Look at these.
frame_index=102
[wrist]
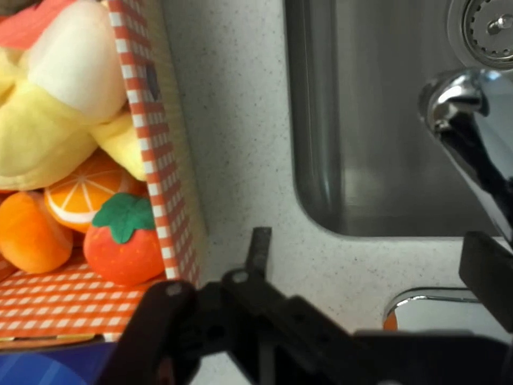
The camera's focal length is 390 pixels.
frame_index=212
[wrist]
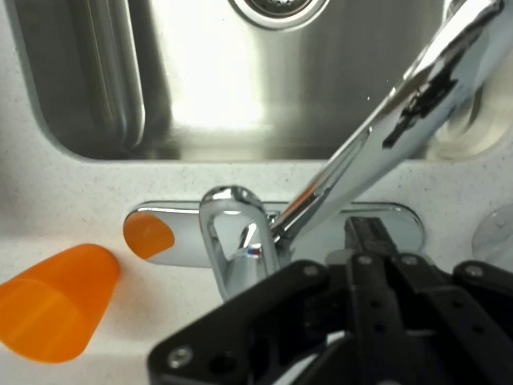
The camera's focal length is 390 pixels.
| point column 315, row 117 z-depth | 45.1 cm |
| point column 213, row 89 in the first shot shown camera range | 27.1 cm |
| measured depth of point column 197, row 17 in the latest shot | 43.0 cm |
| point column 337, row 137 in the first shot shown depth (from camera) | 39.7 cm |
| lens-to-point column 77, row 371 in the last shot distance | 44.1 cm |
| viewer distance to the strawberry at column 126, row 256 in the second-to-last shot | 22.4 cm |
